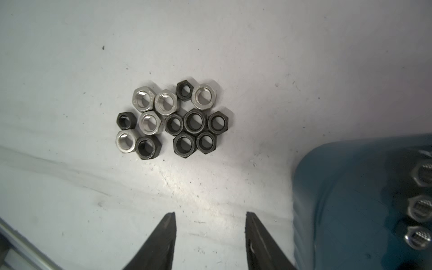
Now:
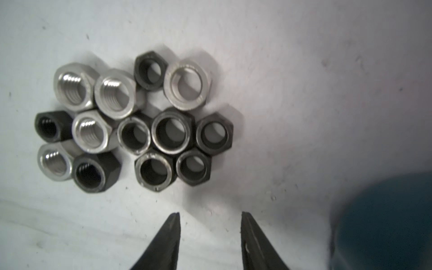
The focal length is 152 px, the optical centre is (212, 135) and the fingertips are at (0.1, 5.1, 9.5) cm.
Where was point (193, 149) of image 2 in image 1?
[206, 131]
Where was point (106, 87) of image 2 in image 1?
[160, 99]
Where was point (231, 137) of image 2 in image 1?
[227, 124]
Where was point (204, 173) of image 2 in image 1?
[212, 146]
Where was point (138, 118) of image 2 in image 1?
[176, 114]
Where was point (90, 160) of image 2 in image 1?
[148, 138]
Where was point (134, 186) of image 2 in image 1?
[169, 159]
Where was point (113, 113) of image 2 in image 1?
[163, 112]
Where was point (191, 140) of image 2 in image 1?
[205, 126]
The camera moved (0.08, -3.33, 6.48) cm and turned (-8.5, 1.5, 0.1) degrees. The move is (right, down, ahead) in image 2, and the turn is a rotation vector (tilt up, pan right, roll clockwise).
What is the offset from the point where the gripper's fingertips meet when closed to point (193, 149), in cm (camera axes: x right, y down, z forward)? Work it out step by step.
Match in image 1: (206, 131)
Lens distortion: small
With the camera's turn undone = (206, 131) rotated by (8.5, -1.5, -0.1) degrees = (202, 108)
Disparity in y = 108 - 149 = -41 px
Pixels from centre = 108 - 135 = -27 px
Depth = (focal length * move down - pixels from centre * move ahead) / disparity = (152 * (-3.33) - (-27) * 6.48) / (-41) = (-506.16 - (-174.96)) / (-41) = -331.2 / (-41) = 8.1 cm
Right of the camera = (x - centre x) * depth / focal length = (193 - 212) * 8.1 / 152 = -1.0 cm
Down from the camera = (y - centre y) * depth / focal length = (149 - 135) * 8.1 / 152 = 0.7 cm
From the fingertips = (right, down, depth) - fingertips = (-1.0, 0.7, 8.1) - (0.1, 5.1, 9.5) = (-1.1, -4.4, -1.4) cm
Between the fingers? no
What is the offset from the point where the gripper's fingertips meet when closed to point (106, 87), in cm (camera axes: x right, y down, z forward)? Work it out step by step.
Match in image 1: (160, 99)
Lens distortion: small
With the camera's turn undone = (160, 99) rotated by (8.5, -1.5, -0.1) degrees = (153, 74)
Disparity in x = 153 - 106 = 47 px
Pixels from centre = 153 - 212 = -59 px
Depth = (focal length * move right - pixels from centre * move ahead) / disparity = (152 * 0.08 - (-59) * 6.48) / 47 = (12.16 - (-382.32)) / 47 = 394.48 / 47 = 8.4 cm
Right of the camera ~ -5.9 cm
Down from the camera ~ -2.5 cm
From the fingertips = (right, down, depth) - fingertips = (-5.9, -2.5, 8.4) - (0.1, 5.1, 9.5) = (-6.0, -7.6, -1.1) cm
Between the fingers? no
